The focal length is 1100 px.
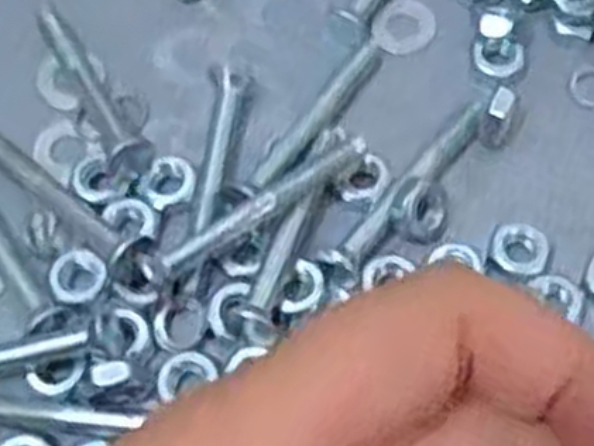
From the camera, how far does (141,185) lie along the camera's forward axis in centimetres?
25.6

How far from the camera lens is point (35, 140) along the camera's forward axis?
262 mm

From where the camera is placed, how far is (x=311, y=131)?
0.840 ft

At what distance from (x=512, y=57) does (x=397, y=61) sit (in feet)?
0.10

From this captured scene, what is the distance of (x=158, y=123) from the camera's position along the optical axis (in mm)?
265

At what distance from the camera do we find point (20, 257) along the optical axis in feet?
0.82

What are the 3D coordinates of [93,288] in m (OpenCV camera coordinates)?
(-0.044, 0.014, 0.245)

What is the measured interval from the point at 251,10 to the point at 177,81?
28 millimetres

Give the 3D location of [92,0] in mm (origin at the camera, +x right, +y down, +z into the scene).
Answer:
(-52, -57, 283)

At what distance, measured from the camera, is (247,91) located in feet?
0.86

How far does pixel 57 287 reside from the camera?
24.5 centimetres

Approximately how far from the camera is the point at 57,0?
281mm

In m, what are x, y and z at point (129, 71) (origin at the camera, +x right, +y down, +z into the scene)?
(-0.041, -0.038, 0.272)

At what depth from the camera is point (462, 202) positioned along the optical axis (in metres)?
0.25
